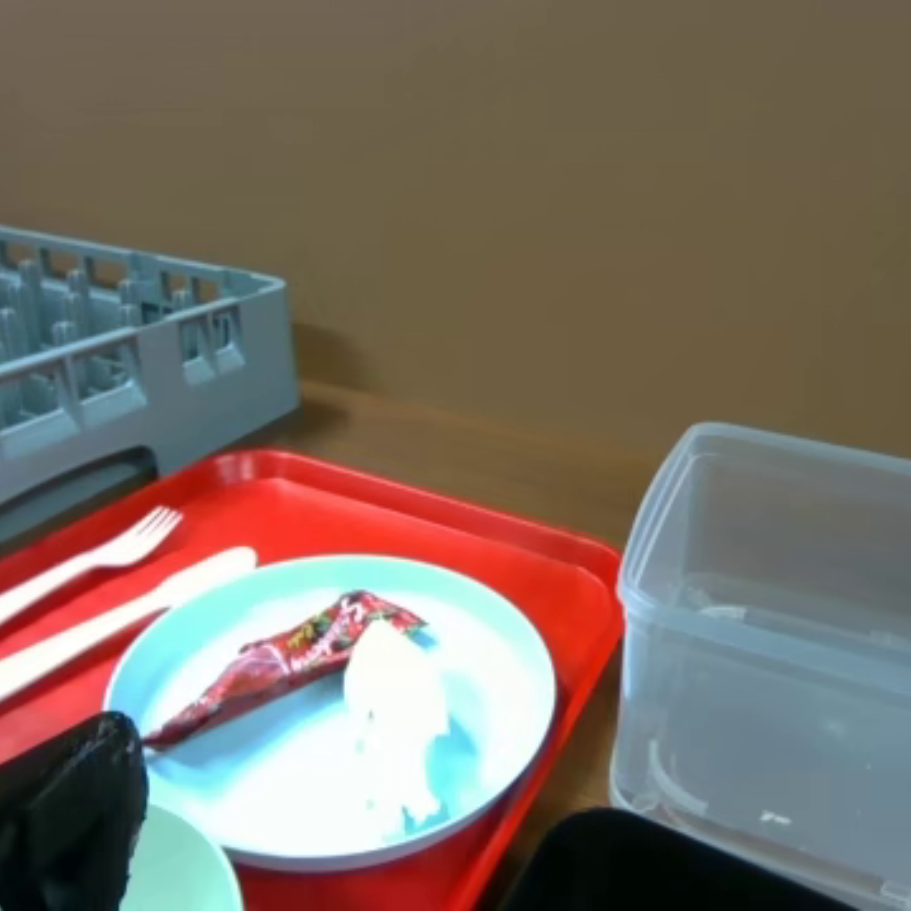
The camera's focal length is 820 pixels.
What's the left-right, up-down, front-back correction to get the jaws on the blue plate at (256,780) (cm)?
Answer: Estimate: 11.0 cm to the left, 17.6 cm down and 16.3 cm forward.
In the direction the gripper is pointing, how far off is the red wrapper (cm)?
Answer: About 22.3 cm.
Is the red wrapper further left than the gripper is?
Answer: yes
